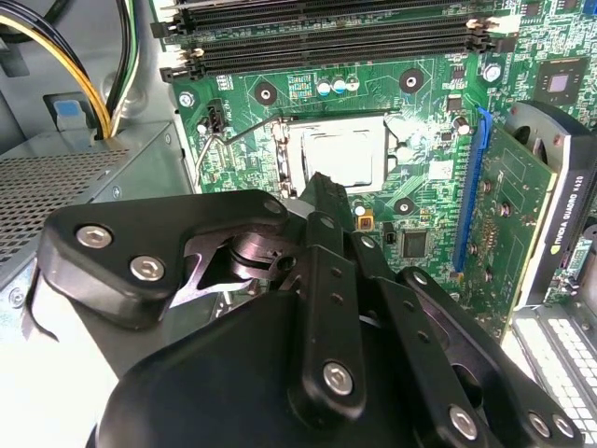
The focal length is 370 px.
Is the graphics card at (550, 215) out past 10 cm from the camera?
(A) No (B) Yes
B
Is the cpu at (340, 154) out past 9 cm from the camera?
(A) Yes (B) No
A
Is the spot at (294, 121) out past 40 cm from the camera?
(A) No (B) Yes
A
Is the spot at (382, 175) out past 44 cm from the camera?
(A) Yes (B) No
B
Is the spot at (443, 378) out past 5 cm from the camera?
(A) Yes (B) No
A
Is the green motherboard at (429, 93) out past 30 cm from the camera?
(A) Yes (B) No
B
